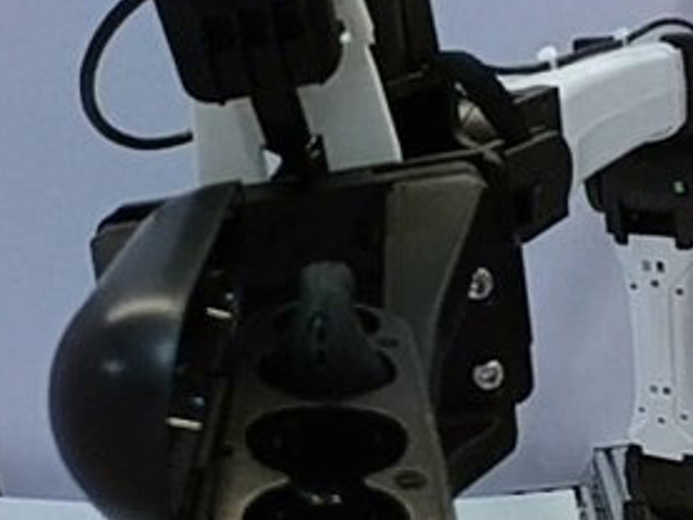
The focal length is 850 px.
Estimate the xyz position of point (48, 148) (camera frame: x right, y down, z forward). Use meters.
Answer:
(-0.317, -0.114, 0.865)

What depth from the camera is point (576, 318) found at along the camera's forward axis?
0.853 m

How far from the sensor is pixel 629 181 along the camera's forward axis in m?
0.522

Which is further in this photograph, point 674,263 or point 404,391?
point 674,263

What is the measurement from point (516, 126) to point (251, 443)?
239 millimetres

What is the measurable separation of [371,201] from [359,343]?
3.58 inches

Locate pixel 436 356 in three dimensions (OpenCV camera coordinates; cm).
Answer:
(1.5, 1.7, 14.7)

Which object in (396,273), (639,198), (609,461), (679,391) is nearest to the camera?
(396,273)

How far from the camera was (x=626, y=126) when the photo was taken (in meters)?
0.424

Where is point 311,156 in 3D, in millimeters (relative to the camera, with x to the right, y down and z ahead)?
(-9, -28, 226)

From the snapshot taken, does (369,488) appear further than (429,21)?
No

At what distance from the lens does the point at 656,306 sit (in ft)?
1.841

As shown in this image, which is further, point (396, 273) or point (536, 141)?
point (536, 141)

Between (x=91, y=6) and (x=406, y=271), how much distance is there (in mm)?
753

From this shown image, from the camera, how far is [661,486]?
63.3cm

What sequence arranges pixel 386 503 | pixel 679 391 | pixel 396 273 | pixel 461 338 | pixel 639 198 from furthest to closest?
pixel 679 391 → pixel 639 198 → pixel 461 338 → pixel 396 273 → pixel 386 503

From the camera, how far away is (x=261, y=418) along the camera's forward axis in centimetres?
9.0

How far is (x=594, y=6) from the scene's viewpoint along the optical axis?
76.0 cm

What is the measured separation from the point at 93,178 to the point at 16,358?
250mm

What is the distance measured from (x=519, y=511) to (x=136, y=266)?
0.799 metres

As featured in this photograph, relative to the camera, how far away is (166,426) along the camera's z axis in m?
0.082

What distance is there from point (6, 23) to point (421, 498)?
34.63 inches

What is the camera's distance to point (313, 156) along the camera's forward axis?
22.6 cm
